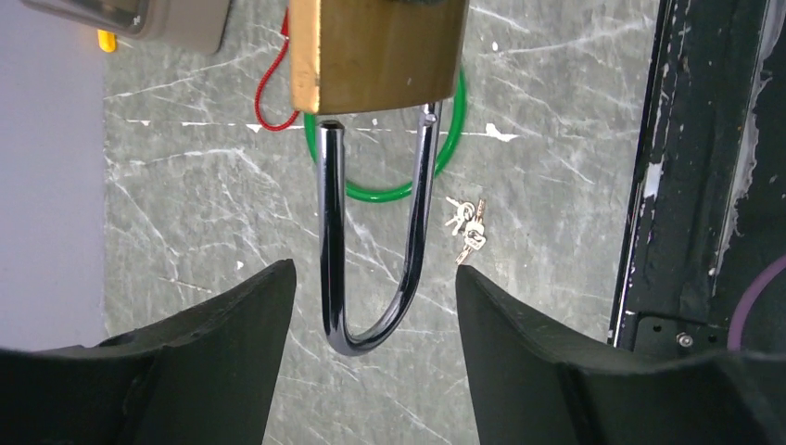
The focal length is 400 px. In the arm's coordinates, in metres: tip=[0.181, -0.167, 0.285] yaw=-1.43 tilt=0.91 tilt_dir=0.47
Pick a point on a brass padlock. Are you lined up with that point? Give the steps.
Brass padlock: at (374, 50)
Spot straight below the gripper: (490, 232)
Error right in the image ~ 0.027 m, after correcting for the viewing angle (in raw pixels, the point is left of the landing spot)
Error up in the image ~ 0.056 m
Image right, in the arm's axes = (cos(yaw), sin(yaw)) = (cos(-1.43), sin(-1.43)) = (0.140, -0.990)
Image up, in the arm's axes = (-sin(yaw), cos(yaw)) = (0.990, 0.140)
Move = error right * image right + error up * image up = 0.027 * (0.140, -0.990) + 0.056 * (0.990, 0.140) = (0.059, -0.019) m
Target = tip + move = (0.181, -0.167) + (0.059, -0.019) = (0.240, -0.186) m
Distance to move = sqrt(0.059**2 + (-0.019)**2) = 0.062 m
Lined up (within 0.02 m)? 0.062 >= 0.02, so no
